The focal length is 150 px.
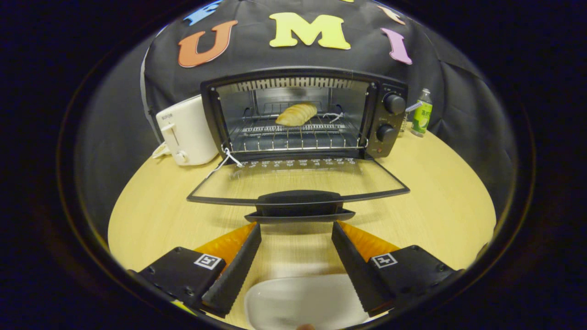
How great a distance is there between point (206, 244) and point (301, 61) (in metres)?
0.658

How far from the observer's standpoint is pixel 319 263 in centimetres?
13.3

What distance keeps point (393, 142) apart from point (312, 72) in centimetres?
19.4

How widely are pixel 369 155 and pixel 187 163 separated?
0.377 metres

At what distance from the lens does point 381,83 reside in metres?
0.160

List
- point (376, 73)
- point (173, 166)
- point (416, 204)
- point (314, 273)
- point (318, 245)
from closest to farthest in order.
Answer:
point (314, 273)
point (318, 245)
point (416, 204)
point (173, 166)
point (376, 73)

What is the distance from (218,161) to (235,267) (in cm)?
27.9

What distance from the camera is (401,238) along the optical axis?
0.143 meters

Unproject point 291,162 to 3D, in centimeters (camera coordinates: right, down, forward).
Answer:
(-0.9, -1.7, 28.2)

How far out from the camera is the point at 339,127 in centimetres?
30.7

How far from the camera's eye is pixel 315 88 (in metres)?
0.352

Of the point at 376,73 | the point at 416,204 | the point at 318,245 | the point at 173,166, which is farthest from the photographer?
the point at 376,73

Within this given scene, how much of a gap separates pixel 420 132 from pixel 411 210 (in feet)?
1.248

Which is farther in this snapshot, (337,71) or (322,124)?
(322,124)

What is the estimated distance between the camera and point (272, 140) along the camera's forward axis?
0.276m

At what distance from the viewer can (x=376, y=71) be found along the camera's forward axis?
446 mm

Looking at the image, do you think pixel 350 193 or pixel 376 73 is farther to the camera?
pixel 376 73

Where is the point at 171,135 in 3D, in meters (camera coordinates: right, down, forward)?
(-0.246, -0.080, 0.209)

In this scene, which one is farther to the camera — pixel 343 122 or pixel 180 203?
pixel 343 122

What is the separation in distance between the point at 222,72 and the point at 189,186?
52.9cm

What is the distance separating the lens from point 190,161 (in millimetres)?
265

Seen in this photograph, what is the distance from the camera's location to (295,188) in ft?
0.755

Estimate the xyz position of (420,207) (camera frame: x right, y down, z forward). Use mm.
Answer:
(203, 69, 178)
